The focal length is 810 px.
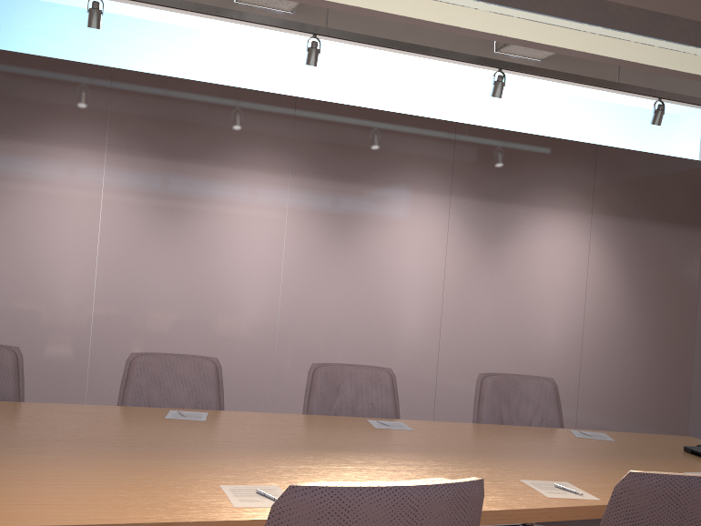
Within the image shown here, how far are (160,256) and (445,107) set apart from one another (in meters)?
3.16

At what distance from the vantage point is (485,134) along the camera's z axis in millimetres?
7705

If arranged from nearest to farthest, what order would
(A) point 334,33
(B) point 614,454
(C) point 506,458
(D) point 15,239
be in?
(C) point 506,458
(B) point 614,454
(A) point 334,33
(D) point 15,239

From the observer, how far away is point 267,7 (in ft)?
22.9

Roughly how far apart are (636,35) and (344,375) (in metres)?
2.16

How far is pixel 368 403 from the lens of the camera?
14.1 ft

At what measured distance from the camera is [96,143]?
6475 mm

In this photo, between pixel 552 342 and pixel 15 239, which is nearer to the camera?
pixel 15 239

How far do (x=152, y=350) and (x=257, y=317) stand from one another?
93 cm

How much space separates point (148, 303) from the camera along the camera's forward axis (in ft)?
21.6

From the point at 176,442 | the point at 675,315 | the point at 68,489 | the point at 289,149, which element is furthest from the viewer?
the point at 675,315

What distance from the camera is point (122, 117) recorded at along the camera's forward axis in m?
6.55

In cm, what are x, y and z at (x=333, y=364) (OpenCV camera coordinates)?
(-9, 55, 437)

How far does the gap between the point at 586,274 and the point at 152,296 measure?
166 inches

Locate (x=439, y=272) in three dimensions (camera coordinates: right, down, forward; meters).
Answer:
(0.82, 0.09, 7.51)

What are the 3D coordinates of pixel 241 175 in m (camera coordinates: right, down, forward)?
(-0.93, -0.75, 6.88)

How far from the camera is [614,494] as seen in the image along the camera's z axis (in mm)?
1903

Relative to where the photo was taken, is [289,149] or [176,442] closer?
[176,442]

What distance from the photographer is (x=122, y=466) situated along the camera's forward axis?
7.71ft

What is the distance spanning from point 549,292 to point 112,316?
13.5 ft

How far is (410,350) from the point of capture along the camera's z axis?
7.39m

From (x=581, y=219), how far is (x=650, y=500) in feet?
21.2

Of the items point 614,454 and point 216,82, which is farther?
point 216,82
